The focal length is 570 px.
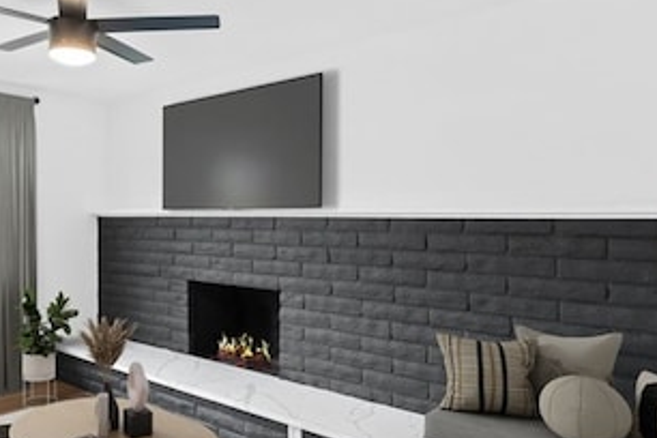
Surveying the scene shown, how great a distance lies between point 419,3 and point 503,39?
469 mm

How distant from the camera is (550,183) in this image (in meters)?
3.06

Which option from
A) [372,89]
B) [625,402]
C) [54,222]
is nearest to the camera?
[625,402]

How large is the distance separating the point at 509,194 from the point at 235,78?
201 cm

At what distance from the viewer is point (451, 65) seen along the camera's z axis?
10.9 feet

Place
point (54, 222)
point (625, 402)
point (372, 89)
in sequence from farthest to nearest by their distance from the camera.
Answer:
point (54, 222)
point (372, 89)
point (625, 402)

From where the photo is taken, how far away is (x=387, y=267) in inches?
137

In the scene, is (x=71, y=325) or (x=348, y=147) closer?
(x=348, y=147)

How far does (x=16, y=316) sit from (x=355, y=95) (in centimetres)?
303

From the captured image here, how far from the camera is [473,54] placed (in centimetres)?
325

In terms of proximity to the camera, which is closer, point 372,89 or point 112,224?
point 372,89

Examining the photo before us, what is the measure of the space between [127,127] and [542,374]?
3624 mm

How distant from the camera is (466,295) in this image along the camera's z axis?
3.26 meters

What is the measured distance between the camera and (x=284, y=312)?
12.6ft

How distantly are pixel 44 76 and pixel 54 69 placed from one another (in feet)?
0.71

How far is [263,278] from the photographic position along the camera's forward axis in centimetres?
398

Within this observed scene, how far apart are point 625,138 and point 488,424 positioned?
4.61ft

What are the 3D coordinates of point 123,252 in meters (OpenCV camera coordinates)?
(-1.80, 0.29, 4.74)

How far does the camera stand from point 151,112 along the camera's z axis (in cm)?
459

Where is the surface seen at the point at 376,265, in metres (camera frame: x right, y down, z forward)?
(0.25, 0.27, 3.53)

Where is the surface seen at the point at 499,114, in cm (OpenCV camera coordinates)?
(82, -53, 319)

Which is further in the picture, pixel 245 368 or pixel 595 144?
pixel 245 368

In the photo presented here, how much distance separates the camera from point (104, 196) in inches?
194
